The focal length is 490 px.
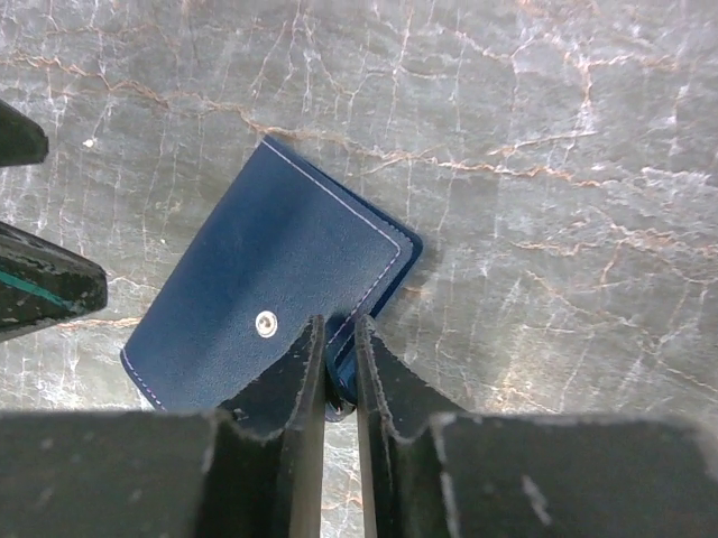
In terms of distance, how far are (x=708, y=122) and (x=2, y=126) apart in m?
0.23

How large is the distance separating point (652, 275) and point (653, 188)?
29 millimetres

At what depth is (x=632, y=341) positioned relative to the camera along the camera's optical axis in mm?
167

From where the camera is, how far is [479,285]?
177 mm

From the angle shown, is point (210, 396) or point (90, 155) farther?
point (90, 155)

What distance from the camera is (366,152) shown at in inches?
7.33

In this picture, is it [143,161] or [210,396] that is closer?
[210,396]

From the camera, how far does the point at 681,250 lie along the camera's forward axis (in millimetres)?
165

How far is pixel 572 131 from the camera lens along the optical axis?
0.564 feet

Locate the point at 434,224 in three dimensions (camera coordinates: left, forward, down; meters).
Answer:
(-0.028, 0.181, -0.016)

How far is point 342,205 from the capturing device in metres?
0.17

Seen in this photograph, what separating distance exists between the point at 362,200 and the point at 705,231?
11.7 cm

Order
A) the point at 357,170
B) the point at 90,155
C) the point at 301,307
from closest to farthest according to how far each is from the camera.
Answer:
the point at 301,307
the point at 357,170
the point at 90,155

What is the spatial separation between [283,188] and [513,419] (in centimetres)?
14.9

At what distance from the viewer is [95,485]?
31 mm

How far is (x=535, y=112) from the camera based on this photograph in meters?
0.17

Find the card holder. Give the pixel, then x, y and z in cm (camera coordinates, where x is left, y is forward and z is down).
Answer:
(267, 281), at (3.2, 16.9, 0.5)

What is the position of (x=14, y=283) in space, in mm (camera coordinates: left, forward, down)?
(78, 107, 3)
